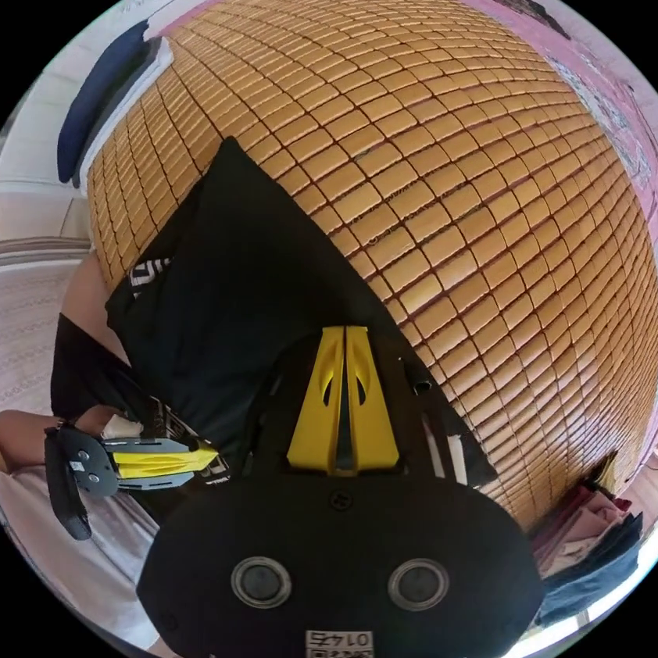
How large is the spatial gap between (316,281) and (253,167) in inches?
4.93

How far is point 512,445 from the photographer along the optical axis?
19.0 cm

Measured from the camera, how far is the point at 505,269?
163 mm

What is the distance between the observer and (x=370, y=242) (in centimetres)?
17.6

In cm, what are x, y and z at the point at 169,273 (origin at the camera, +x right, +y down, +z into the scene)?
(-17.2, -5.9, 19.7)

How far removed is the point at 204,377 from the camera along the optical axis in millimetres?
214

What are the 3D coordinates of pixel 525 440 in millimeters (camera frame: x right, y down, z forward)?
(247, 142, 186)

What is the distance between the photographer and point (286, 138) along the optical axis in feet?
0.535

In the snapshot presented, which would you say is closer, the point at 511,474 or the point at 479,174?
the point at 479,174

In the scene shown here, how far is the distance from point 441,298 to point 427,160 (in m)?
0.130

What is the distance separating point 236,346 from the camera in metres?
0.201

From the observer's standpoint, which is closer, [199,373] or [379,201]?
[379,201]

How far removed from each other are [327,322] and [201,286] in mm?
131

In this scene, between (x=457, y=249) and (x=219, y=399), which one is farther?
(x=219, y=399)

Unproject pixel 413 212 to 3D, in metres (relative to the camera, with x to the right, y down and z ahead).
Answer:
(0.071, -0.101, 0.166)

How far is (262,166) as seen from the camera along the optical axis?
17.2 centimetres

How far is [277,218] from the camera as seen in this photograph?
0.173 metres

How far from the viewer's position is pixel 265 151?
0.552 ft

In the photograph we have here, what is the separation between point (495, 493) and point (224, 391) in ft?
1.259

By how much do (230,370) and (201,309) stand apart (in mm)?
67
